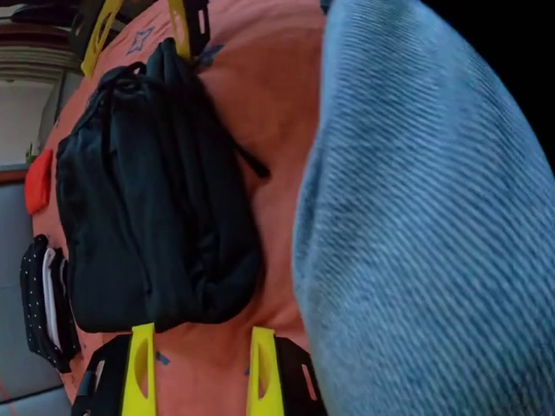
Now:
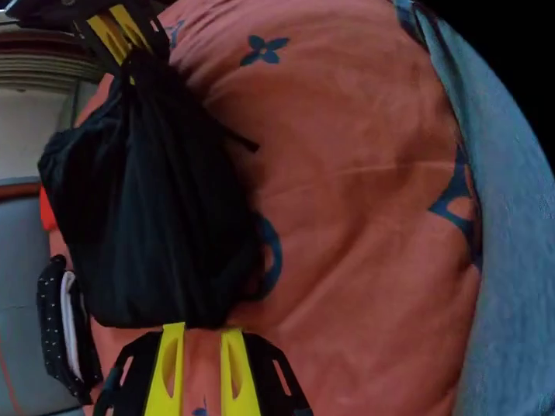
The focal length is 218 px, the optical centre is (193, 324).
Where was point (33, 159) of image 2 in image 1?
[20, 147]
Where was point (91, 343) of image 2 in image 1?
[69, 315]
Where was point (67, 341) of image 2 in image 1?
[47, 313]
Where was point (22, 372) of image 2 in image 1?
[7, 352]
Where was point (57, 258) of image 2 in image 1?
[40, 238]
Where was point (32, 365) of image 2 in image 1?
[17, 345]
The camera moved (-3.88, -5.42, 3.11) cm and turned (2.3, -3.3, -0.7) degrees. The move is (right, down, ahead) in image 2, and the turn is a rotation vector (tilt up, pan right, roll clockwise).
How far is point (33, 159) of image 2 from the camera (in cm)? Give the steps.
Match in image 1: (20, 147)
Lens distortion: too large to triangulate
Depth ≈ 75.2 cm
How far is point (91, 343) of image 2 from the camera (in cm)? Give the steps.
Match in image 1: (69, 315)
Lens distortion: too large to triangulate
Depth ≈ 48.1 cm
